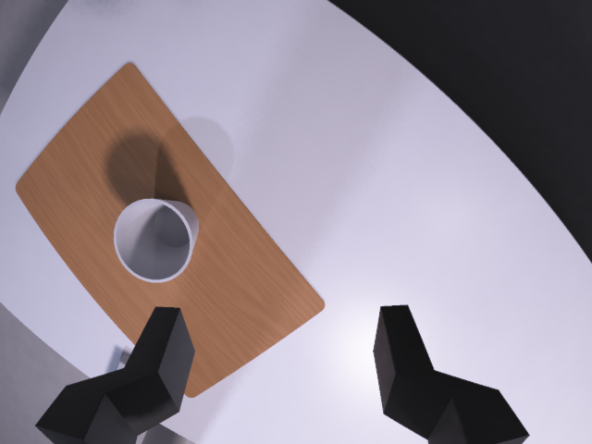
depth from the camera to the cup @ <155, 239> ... 38.8 cm
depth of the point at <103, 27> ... 35.1 cm
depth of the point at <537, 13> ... 34.5 cm
